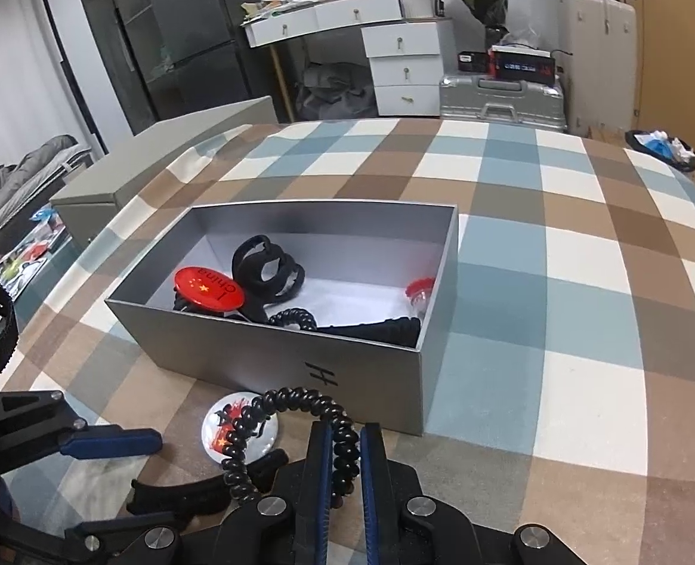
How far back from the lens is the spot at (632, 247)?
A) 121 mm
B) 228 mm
B
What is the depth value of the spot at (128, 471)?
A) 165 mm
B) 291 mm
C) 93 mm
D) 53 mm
A
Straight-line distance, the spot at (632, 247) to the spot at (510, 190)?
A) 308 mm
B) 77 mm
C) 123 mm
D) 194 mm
C
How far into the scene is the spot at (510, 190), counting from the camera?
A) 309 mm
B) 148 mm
A
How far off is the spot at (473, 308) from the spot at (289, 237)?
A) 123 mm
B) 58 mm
A
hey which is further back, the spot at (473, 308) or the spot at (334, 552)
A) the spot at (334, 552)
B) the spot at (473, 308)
B
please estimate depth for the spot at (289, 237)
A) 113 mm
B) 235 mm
B
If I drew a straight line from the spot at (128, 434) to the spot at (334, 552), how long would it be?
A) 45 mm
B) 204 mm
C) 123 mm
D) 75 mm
C
